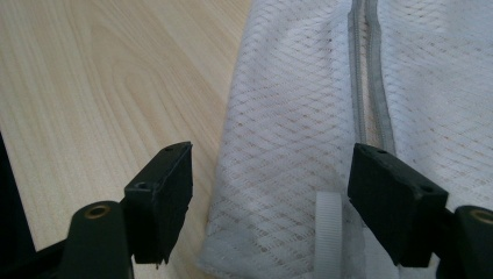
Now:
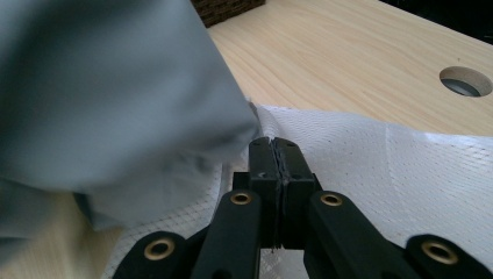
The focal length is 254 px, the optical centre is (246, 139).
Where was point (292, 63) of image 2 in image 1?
out of view
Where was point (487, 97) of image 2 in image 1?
out of view
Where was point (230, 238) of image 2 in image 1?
on the gripper
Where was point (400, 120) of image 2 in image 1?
out of view
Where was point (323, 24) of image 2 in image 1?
out of view
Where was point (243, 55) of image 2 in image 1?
out of view
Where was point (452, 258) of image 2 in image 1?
on the gripper
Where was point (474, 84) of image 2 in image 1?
out of view
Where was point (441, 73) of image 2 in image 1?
out of view
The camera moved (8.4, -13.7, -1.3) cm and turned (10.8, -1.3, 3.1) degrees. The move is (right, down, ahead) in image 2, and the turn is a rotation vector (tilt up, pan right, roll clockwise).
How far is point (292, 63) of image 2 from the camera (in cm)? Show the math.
Match in image 1: out of view, so can't triangulate
Depth by eye ~ 31.0 cm
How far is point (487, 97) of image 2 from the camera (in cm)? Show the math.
Match in image 1: out of view, so can't triangulate
Depth by eye ~ 25.7 cm
